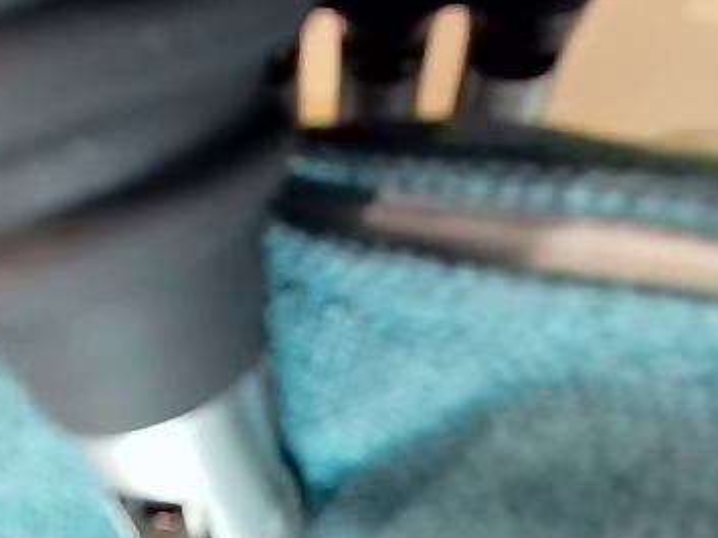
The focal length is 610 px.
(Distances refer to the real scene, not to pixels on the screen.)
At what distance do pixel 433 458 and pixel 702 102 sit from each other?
118mm

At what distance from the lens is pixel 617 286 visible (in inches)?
2.58

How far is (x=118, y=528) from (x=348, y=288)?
0.044 meters

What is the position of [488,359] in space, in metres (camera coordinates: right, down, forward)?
(0.014, 0.010, 0.071)

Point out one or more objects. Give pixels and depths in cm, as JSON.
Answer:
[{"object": "blue cloth", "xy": [557, 476], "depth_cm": 7.0}]

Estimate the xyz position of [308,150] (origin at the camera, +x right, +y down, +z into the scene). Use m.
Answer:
(-0.006, -0.014, 0.075)

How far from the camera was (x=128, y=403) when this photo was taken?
5.2 cm

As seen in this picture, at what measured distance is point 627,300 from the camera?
0.065m

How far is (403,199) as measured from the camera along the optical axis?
0.231ft

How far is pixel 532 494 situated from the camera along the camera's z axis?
2.77 inches

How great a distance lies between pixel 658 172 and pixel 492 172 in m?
0.016

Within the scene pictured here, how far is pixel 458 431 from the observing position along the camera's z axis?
74mm

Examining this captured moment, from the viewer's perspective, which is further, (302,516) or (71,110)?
(302,516)

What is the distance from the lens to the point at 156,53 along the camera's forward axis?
0.041m

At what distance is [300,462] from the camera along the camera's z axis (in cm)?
7.7

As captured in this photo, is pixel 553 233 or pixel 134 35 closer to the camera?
pixel 134 35

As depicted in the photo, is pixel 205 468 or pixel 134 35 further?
pixel 205 468

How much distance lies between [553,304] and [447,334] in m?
0.011
